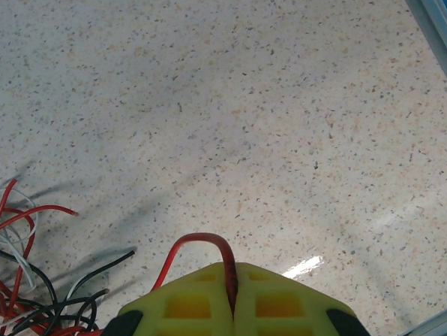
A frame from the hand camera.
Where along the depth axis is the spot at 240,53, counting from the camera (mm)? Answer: Looks like 236 millimetres.
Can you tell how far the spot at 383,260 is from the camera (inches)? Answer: Around 9.3 inches.
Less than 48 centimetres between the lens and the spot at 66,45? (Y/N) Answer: Y
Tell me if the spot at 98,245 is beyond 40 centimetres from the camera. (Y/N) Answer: N
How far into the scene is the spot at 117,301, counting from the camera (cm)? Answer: It's roughly 23.9 centimetres from the lens.
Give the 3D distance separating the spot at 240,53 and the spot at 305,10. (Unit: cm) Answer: approx 6.3 centimetres
